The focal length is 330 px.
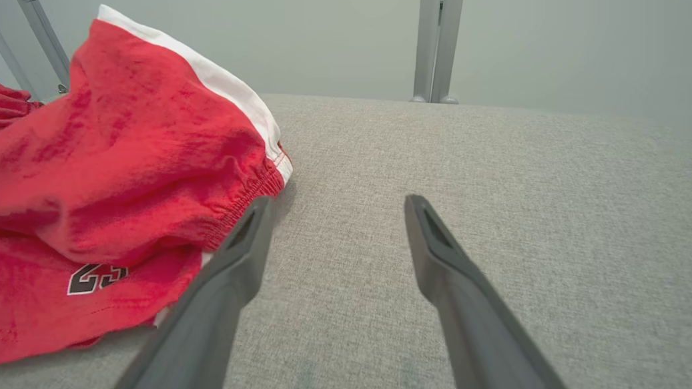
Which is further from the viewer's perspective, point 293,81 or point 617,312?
point 293,81

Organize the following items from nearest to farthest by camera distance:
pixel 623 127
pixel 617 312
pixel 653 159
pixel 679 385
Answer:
pixel 679 385 < pixel 617 312 < pixel 653 159 < pixel 623 127

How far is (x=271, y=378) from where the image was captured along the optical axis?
158 mm

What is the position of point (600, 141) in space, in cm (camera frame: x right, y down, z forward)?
(23.5, -4.9, 31.0)

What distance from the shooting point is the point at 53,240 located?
17.4cm

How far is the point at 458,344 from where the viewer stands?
0.071 metres

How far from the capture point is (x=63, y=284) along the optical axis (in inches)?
7.42

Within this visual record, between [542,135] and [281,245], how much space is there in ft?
0.878

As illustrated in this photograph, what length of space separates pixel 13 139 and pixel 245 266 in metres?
0.203

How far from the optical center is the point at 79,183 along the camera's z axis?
16.7 centimetres

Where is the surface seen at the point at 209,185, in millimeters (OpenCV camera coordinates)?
(-80, -5, 190)

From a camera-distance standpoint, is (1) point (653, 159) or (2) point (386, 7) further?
(2) point (386, 7)

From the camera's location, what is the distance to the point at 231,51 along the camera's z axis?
2.461 ft

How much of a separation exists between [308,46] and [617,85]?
0.598 m

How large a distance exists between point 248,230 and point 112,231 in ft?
0.416

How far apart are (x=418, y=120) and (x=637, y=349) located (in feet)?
0.824

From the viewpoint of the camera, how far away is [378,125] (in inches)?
13.34

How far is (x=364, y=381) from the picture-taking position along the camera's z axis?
0.511 ft

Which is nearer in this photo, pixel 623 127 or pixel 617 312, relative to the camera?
pixel 617 312

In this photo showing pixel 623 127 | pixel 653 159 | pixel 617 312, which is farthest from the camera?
pixel 623 127

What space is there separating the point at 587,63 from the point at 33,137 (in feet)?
2.548

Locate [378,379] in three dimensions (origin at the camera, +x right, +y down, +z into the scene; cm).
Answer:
(1.5, 8.5, 15.6)

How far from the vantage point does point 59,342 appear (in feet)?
0.536
